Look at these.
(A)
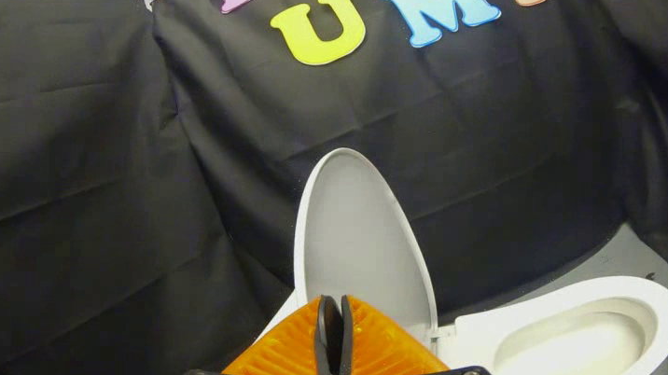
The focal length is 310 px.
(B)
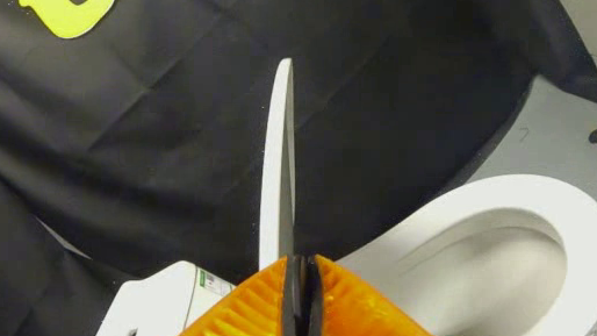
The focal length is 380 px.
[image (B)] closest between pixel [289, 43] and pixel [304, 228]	Pixel [289, 43]
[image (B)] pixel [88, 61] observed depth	35.4in
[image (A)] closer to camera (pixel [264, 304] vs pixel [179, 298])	Pixel [179, 298]
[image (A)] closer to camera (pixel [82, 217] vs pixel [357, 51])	Pixel [82, 217]
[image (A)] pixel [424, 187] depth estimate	38.9in
